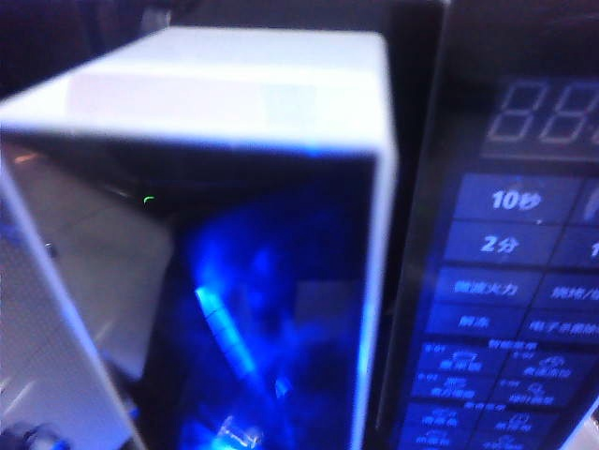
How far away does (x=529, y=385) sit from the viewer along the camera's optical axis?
0.145m

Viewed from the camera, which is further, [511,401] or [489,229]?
[511,401]

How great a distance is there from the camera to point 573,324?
0.407ft

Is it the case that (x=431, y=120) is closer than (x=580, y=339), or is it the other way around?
(x=431, y=120)

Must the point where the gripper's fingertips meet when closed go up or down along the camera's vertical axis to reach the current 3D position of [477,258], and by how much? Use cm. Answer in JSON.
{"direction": "up", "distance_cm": 2.8}

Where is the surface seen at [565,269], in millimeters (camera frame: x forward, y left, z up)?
(112, -68, -12)

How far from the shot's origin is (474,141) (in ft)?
0.303

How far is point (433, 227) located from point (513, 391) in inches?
3.12

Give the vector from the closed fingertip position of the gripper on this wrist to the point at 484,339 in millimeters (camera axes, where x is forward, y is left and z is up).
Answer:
(38, -65, 1)

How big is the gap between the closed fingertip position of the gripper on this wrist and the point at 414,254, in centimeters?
5.2

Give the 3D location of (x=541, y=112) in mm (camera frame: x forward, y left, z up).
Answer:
(87, -48, 22)

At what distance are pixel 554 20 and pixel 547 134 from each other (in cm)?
2.3

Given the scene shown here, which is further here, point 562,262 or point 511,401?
point 511,401

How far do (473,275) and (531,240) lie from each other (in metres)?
0.018

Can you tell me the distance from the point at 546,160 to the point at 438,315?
5.6cm

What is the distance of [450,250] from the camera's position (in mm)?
113

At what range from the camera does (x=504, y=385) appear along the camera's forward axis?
0.481ft

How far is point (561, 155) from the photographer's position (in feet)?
0.302

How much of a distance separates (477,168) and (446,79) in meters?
0.023

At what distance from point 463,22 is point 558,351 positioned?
10.6cm

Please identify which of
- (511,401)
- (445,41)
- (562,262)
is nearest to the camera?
(445,41)

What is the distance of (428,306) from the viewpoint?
0.418 feet

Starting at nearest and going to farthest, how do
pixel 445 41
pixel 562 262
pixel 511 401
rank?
pixel 445 41
pixel 562 262
pixel 511 401

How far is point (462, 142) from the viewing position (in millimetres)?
93

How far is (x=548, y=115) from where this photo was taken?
8.7 cm

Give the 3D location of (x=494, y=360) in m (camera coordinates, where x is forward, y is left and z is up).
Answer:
(0.139, -0.062, -0.044)
